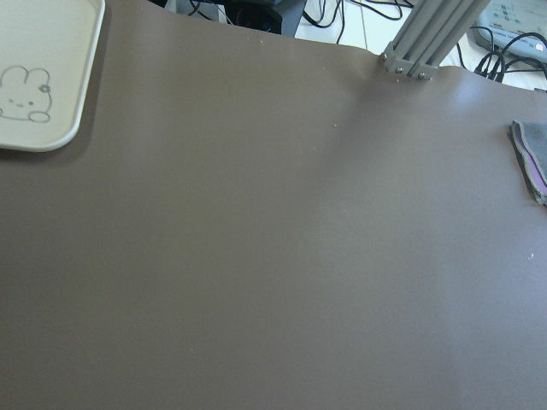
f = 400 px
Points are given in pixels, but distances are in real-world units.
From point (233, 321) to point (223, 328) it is 0.010 m.
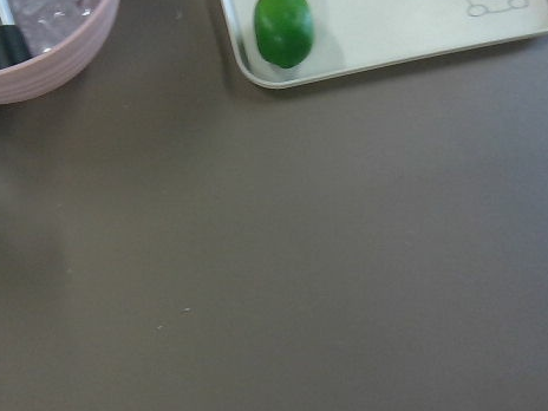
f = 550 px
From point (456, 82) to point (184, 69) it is 0.233 m.
